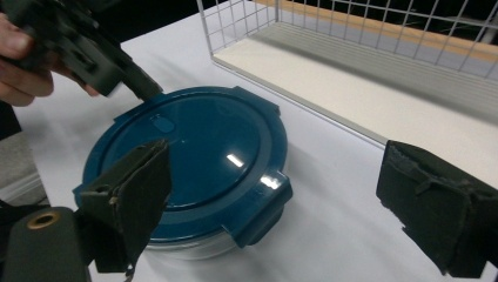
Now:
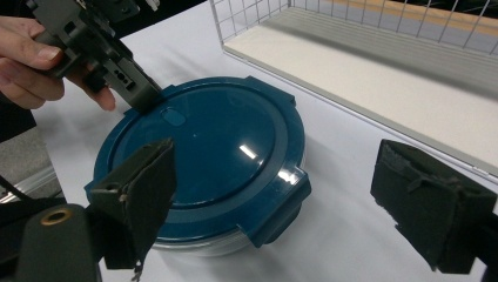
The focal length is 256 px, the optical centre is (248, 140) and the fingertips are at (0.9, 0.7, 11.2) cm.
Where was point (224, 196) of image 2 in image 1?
[210, 199]
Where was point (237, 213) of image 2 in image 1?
[223, 214]
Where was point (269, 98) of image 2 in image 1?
[255, 107]
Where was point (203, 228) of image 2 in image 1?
[190, 229]
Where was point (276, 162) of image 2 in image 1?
[260, 167]
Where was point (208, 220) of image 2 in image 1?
[194, 221]
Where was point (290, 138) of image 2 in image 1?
[274, 145]
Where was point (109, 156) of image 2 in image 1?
[99, 160]
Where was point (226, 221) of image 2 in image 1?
[211, 222]
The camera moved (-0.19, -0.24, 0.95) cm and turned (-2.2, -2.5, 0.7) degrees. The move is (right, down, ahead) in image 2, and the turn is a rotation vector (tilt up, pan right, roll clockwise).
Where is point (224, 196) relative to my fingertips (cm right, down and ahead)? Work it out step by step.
Match in image 1: (210, 199)
Lens distortion: small
Corrected for the turn = (210, 199) rotated by (2.2, 2.5, -0.7) degrees = (222, 189)
Shift in y = 189 - 196 = -7 px, too small to triangulate
Depth by eye: about 14.3 cm
Right of the camera = (x - centre x) * depth / focal length = (224 - 248) * 14.3 / 256 = -1.3 cm
Down from the camera = (y - centre y) * depth / focal length = (196 - 140) * 14.3 / 256 = 3.1 cm
Offset = (right, down, depth) - fingertips = (-1.3, 3.1, 14.3) - (0.9, 0.7, 11.2) = (-2.2, 2.4, 3.1) cm
Is that point where the fingertips would close? no
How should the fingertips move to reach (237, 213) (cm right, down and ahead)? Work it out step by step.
Match in image 1: (223, 214)
Lens distortion: small, but the parallax is too slight for a reliable depth
Depth by eye: about 13.5 cm
Right of the camera = (x - centre x) * depth / focal length = (237 - 248) * 13.5 / 256 = -0.6 cm
Down from the camera = (y - centre y) * depth / focal length = (213 - 140) * 13.5 / 256 = 3.8 cm
Offset = (right, down, depth) - fingertips = (-0.6, 3.8, 13.5) - (0.9, 0.7, 11.2) = (-1.5, 3.1, 2.3) cm
Is that point where the fingertips would close? no
